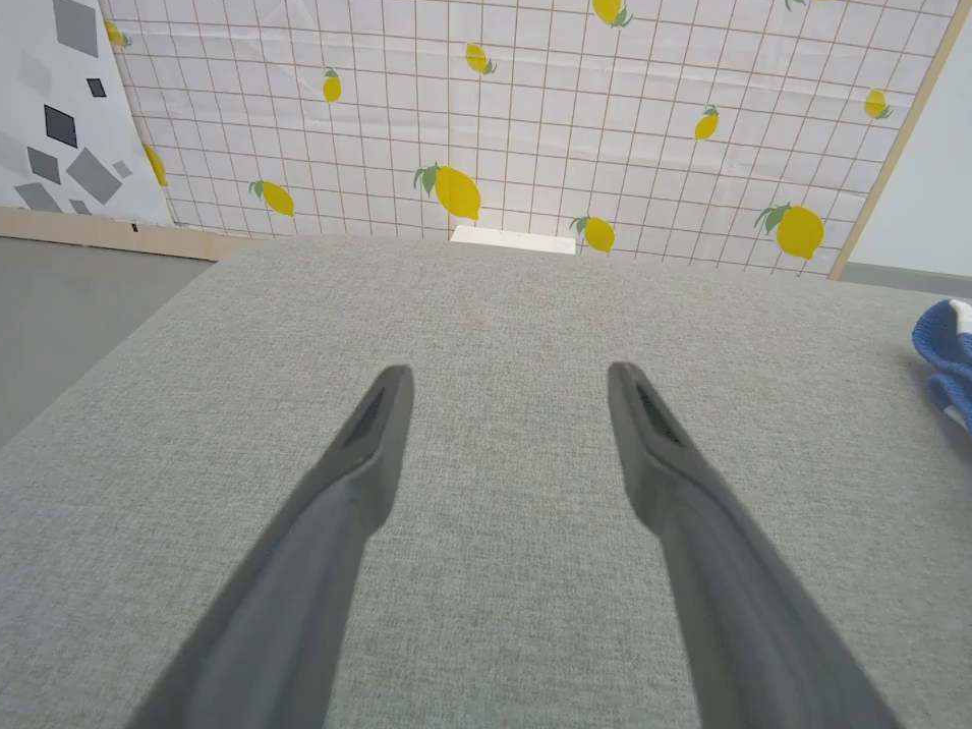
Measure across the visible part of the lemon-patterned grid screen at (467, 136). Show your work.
Real size ≈ 129.1 cm
Edge pixels: (139, 136), (907, 136)
Size in pixels = 907 - 139 = 768 px
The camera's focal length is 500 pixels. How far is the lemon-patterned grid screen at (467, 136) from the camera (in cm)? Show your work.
Distance = focal length × real size / size in pixels = 500 × 129.1 / 768 = 84.0 cm
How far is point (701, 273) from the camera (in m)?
0.37
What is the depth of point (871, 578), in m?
0.18
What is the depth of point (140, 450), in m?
0.23
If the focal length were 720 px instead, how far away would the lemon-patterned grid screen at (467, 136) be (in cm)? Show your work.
Distance = focal length × real size / size in pixels = 720 × 129.1 / 768 = 121.0 cm
